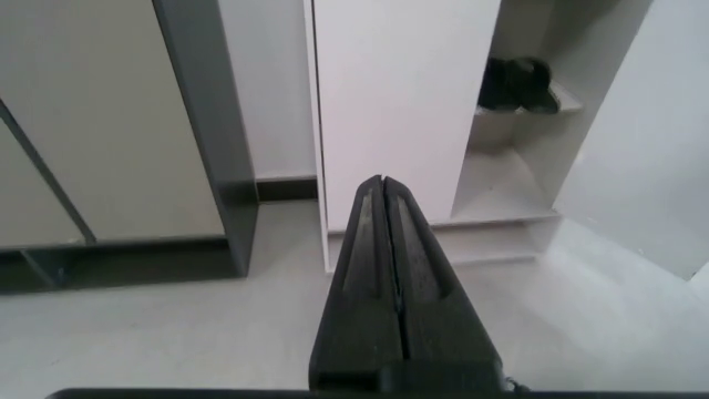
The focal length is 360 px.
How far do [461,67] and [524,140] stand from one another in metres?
0.436

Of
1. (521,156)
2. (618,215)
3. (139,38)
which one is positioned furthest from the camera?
(521,156)

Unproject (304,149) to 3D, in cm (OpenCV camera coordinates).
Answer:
(-12.5, -14.1, 92.4)

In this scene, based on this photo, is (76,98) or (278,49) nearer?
(76,98)

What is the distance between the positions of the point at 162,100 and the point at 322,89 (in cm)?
23.5

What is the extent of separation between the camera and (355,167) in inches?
24.86

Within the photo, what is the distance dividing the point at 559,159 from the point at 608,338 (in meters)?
0.380

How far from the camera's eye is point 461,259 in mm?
822

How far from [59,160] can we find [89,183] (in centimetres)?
5.4

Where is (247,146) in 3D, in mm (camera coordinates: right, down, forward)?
(-261, -142, 895)

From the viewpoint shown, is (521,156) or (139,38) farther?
(521,156)

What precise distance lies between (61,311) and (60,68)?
20.93 inches

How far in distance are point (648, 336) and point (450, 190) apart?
525 millimetres

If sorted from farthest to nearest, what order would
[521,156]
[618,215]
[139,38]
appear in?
[521,156] > [618,215] > [139,38]

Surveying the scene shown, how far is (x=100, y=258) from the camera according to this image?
0.785 metres

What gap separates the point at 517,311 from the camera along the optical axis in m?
0.771

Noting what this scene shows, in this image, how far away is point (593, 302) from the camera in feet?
2.586

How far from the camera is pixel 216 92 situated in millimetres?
664

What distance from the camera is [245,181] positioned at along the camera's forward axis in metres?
0.851

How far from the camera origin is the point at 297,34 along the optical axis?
745 mm

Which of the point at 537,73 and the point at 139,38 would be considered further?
the point at 537,73

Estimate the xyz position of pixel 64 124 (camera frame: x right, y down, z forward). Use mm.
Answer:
(-429, -119, 534)

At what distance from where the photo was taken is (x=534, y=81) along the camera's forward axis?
69.5cm
